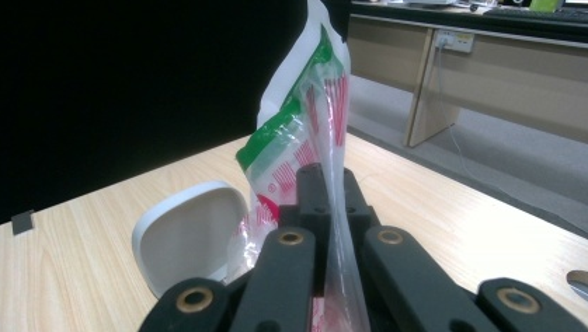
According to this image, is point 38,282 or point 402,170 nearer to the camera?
point 38,282

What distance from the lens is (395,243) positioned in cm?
6.9

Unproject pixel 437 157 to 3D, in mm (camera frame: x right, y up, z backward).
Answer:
(814, 48, -1735)

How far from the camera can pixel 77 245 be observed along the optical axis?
14.98 inches

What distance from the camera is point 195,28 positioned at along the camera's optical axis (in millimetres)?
658

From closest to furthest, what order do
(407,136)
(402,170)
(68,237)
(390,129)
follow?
(68,237), (402,170), (407,136), (390,129)

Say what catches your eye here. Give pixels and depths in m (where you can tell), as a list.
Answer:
- bench [80, 278]: 0.340 m
- bag [312, 130]
- white lid [188, 236]: 0.190 m

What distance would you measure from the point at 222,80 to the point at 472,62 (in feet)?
3.96

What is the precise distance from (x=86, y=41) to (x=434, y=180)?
0.66 metres

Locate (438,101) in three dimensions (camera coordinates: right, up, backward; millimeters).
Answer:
(829, 371, -1748)

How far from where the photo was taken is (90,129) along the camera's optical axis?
2.023 ft

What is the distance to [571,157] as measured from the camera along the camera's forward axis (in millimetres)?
1705

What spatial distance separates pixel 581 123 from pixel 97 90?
1.60m

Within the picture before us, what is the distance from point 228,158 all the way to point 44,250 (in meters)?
0.28

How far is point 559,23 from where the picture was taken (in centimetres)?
96.7

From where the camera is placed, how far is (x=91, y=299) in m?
0.32

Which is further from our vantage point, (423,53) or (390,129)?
(390,129)

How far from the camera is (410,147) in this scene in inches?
71.87
